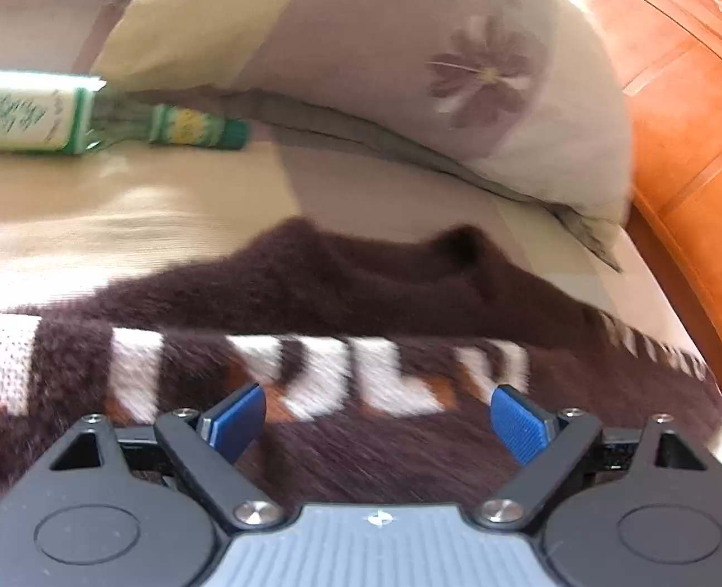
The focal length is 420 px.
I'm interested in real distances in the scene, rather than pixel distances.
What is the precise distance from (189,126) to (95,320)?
0.15m

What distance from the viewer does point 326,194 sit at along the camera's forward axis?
28.2 cm

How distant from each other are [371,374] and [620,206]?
48.5cm

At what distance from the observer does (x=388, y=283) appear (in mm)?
227

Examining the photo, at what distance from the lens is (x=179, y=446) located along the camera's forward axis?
78 millimetres

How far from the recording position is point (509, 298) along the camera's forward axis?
0.895 feet

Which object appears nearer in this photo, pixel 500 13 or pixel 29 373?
pixel 29 373

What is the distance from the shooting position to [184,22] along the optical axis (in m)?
0.21

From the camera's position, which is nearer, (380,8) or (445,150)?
(380,8)

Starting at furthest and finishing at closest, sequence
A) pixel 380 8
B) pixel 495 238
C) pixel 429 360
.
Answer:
pixel 495 238 > pixel 380 8 > pixel 429 360

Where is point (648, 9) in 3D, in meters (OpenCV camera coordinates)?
(0.685, -0.688, 0.642)

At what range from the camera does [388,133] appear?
33.9cm

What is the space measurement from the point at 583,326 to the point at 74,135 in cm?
40.4

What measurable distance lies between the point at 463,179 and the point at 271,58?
9.02 inches

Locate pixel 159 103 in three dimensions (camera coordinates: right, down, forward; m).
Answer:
(-0.132, -0.121, 0.226)

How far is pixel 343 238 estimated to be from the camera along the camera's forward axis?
0.23 meters

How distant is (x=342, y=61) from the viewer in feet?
0.88

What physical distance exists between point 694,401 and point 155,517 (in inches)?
22.62

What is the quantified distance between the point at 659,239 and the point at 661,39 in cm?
48.7

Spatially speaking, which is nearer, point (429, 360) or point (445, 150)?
point (429, 360)

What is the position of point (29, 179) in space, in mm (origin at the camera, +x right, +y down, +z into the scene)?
(-185, -62, 170)

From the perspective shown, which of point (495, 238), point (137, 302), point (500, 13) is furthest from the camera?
point (495, 238)

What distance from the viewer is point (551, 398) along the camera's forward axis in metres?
0.24
